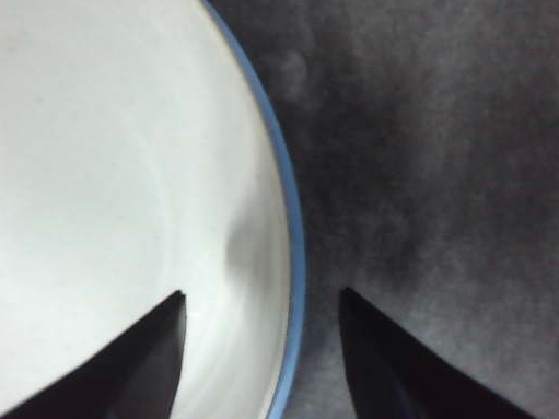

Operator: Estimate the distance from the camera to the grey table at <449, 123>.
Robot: around 125 millimeters
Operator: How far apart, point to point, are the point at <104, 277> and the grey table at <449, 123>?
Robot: around 114 millimeters
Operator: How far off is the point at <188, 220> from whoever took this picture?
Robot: around 145 millimeters
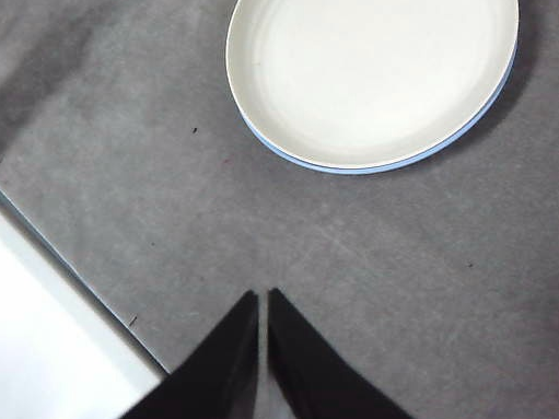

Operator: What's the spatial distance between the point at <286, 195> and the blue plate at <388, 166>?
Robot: around 80 millimeters
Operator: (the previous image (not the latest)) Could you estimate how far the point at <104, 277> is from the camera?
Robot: around 159 millimeters
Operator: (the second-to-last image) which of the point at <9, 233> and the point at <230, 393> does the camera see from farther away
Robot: the point at <9, 233>
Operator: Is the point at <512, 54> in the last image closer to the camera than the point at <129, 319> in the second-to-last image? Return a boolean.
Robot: false
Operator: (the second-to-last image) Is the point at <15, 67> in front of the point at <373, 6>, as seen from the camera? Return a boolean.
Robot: false
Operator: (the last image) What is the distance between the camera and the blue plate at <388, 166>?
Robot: around 325 millimeters
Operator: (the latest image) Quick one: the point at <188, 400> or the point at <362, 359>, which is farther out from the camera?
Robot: the point at <362, 359>
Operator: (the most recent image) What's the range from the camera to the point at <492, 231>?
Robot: around 312 millimeters
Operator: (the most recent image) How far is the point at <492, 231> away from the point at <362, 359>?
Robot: around 113 millimeters
